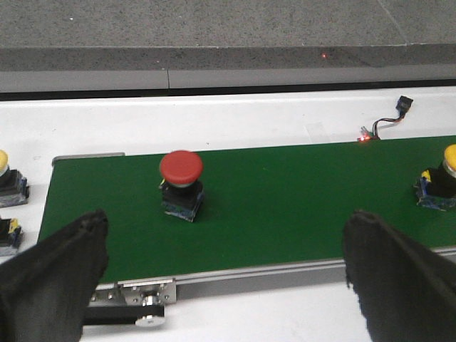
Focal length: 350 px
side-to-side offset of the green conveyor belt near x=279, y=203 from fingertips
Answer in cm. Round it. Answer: From here, 6 centimeters right.
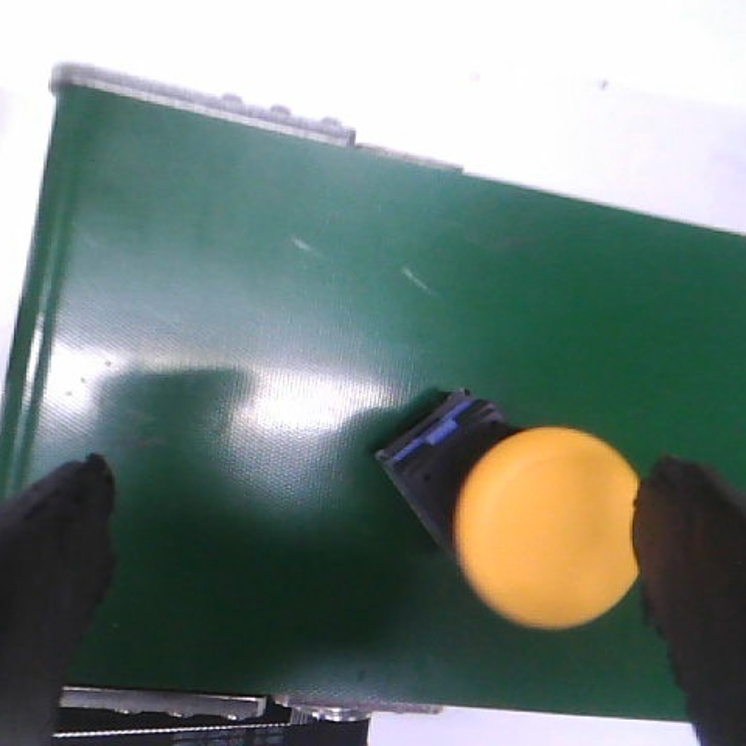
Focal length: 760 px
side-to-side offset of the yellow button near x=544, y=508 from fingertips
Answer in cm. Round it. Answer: From here, 3 centimeters right.
